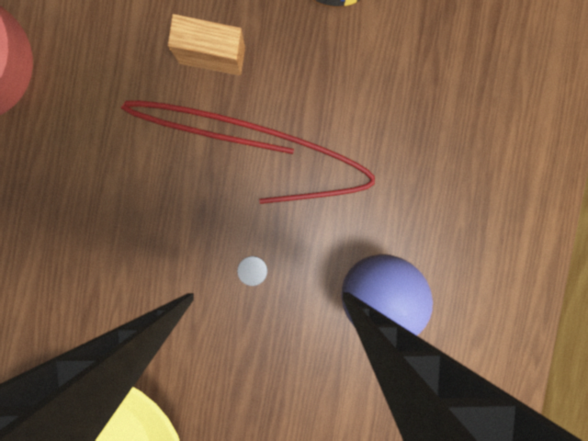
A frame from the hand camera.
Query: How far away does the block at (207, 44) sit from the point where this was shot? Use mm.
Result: 173 mm
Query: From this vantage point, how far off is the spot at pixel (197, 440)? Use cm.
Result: 20.1 cm
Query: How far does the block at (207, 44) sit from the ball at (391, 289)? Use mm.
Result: 196 mm
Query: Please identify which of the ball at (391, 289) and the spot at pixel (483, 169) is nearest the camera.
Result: The ball at (391, 289)
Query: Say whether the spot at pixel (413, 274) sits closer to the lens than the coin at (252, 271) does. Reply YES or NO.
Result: YES
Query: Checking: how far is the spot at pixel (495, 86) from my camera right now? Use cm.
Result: 20.8 cm
